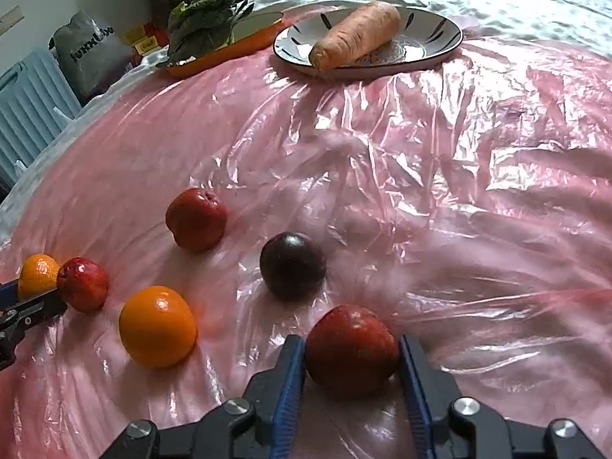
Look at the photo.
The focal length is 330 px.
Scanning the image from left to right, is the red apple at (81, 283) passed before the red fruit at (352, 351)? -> yes
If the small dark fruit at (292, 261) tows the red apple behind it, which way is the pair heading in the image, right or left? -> right
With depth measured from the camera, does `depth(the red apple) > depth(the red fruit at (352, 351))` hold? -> yes
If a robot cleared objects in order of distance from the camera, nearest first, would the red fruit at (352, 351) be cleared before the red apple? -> yes
